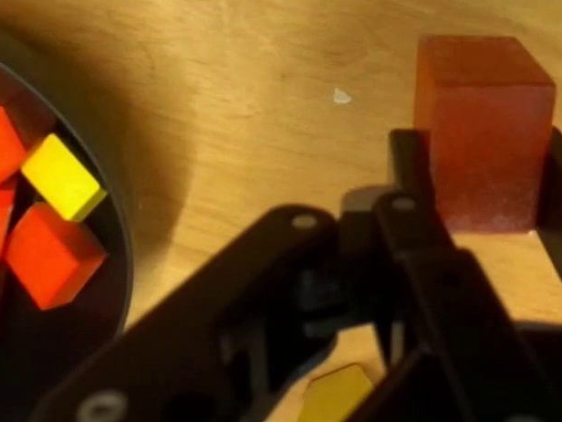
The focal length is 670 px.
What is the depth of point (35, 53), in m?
0.23
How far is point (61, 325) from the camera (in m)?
0.27
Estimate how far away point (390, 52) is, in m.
0.27
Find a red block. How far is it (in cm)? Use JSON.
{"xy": [490, 157], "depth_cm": 15.3}
